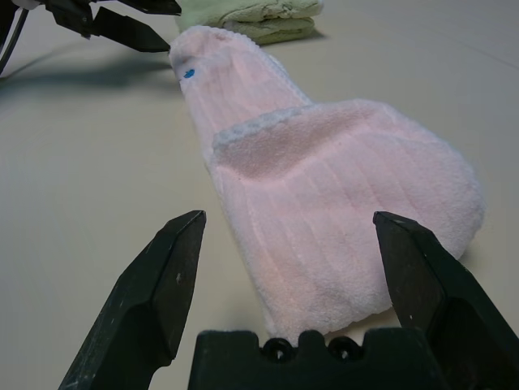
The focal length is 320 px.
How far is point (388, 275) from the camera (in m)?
0.109
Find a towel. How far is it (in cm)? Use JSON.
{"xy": [306, 268], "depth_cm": 16.7}
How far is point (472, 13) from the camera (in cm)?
55.6
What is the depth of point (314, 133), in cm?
21.5
